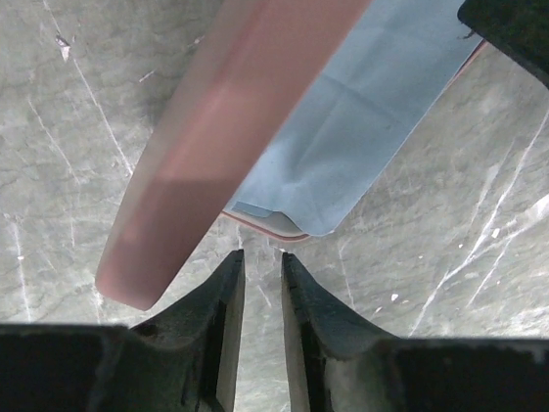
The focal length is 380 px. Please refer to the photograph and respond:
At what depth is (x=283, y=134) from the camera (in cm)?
16.2

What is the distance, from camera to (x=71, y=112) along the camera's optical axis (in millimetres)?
144

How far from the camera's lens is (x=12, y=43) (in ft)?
0.421

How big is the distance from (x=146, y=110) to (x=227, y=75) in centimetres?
9.5

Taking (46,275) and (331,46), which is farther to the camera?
(46,275)

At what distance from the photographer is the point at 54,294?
7.70 inches

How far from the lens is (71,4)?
0.410 ft

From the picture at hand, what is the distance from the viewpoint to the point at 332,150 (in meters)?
0.170

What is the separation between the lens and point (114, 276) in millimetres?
86

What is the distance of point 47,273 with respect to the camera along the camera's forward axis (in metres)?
0.187

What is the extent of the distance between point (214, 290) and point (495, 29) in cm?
10.2

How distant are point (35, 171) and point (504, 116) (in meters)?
0.204

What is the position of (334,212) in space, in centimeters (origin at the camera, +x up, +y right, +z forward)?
(-0.3, 2.7, 17.2)

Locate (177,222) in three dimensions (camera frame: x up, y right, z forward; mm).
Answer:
(-3, -20, 79)

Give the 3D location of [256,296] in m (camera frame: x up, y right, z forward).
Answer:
(-0.051, -0.010, 0.217)

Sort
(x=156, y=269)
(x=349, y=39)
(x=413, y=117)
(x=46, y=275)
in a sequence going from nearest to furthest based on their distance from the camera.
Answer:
(x=156, y=269) < (x=349, y=39) < (x=413, y=117) < (x=46, y=275)

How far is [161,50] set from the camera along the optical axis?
13.7 cm

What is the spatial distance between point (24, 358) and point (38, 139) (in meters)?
0.136

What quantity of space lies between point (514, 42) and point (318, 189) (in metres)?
0.098

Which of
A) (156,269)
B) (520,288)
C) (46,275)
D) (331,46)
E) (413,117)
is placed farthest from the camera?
(520,288)

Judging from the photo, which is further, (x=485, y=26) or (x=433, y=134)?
(x=433, y=134)

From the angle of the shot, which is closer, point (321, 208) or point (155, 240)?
point (155, 240)

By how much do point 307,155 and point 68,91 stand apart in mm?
98
